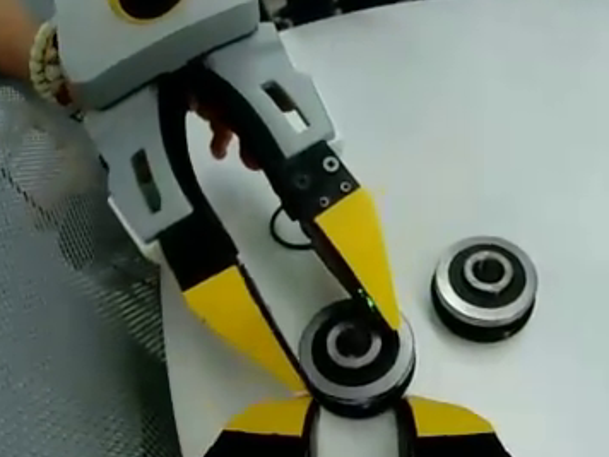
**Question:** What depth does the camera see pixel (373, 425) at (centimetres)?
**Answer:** ~12 centimetres

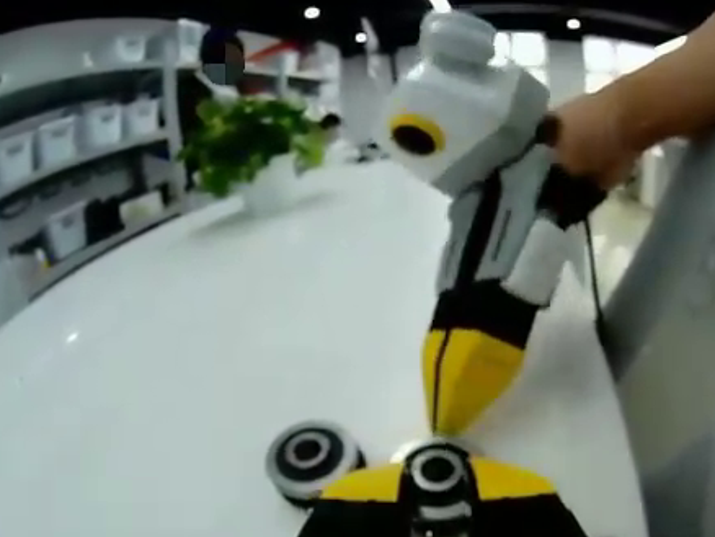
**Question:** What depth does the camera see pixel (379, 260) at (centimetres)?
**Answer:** ~38 centimetres

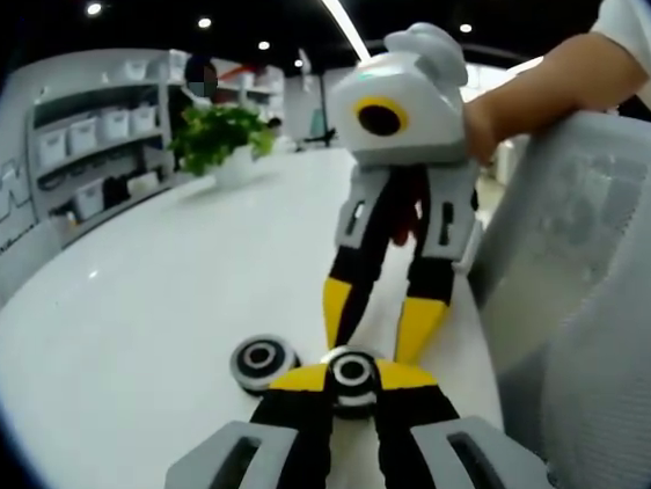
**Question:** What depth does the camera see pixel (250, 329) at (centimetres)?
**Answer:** ~18 centimetres

